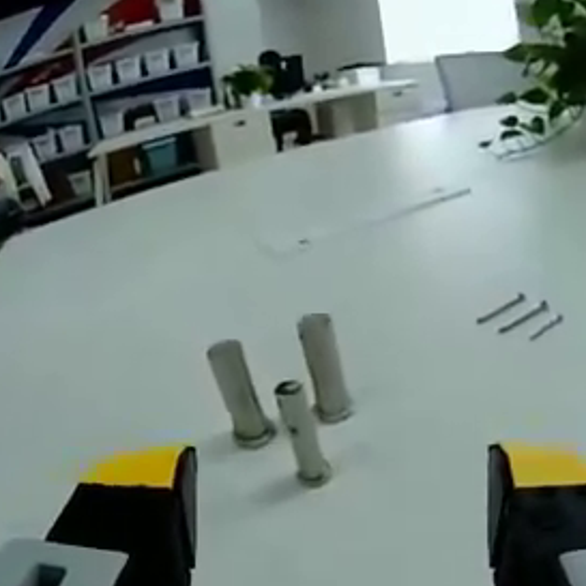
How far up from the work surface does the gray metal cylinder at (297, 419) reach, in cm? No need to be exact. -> 6cm
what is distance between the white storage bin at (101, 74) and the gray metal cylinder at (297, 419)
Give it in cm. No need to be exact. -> 519cm
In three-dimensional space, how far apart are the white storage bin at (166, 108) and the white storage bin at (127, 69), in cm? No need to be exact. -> 65cm
